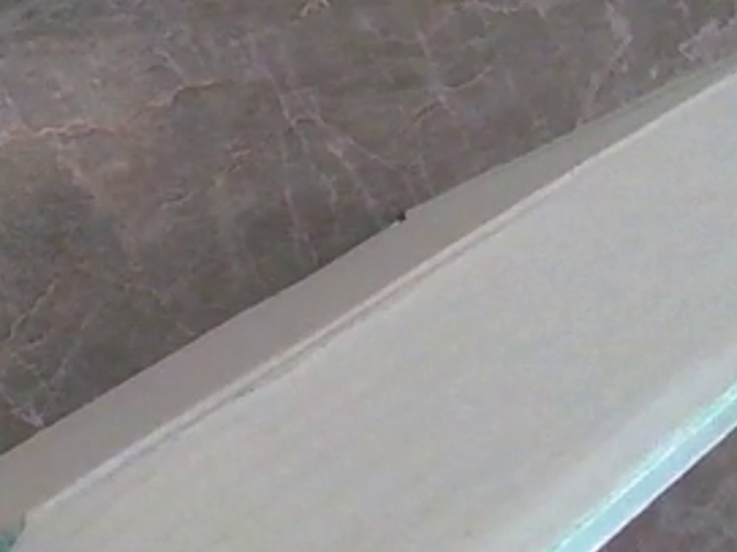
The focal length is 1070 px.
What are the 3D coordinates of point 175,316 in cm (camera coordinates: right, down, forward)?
(-4.0, 0.8, 22.1)

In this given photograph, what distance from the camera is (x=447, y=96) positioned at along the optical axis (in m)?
0.275

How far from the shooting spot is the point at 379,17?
0.864ft

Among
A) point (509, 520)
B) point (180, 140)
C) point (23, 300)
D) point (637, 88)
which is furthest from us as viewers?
point (637, 88)

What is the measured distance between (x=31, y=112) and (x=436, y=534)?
14.3 centimetres

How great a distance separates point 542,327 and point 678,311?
0.015 metres

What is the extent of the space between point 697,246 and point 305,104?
0.433 feet

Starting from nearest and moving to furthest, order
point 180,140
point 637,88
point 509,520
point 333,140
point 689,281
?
point 509,520 → point 689,281 → point 180,140 → point 333,140 → point 637,88

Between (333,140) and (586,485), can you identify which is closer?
(586,485)

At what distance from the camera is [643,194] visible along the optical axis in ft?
0.462

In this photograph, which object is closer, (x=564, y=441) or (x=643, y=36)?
(x=564, y=441)

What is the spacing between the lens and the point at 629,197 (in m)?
0.140

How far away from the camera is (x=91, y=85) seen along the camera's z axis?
214 millimetres

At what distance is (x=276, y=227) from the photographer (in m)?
0.239

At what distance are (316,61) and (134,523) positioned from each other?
17.4 cm

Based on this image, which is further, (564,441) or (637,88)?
(637,88)

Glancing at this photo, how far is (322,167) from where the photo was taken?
24.9 cm

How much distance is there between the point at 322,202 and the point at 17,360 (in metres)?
0.082

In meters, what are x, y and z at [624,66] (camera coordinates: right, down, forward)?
(0.068, -0.056, 0.317)

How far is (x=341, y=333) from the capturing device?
0.117 meters

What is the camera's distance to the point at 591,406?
0.108 meters

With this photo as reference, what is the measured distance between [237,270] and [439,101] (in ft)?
0.240

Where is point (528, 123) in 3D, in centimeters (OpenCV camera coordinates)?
(4.0, -3.8, 29.2)
